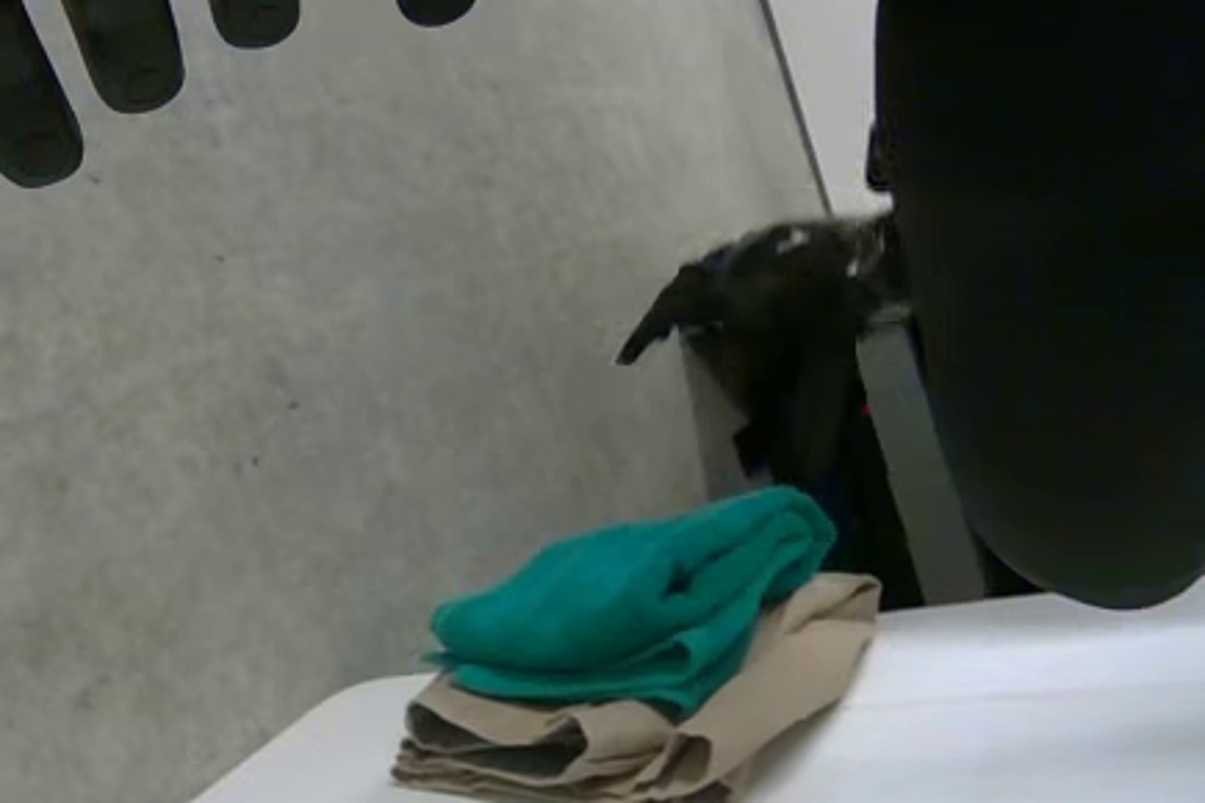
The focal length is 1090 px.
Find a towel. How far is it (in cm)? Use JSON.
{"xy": [613, 754], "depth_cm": 53.7}
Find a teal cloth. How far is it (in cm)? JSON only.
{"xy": [638, 610], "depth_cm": 54.7}
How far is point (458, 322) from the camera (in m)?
1.23
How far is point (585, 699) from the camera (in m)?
0.58
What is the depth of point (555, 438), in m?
1.35
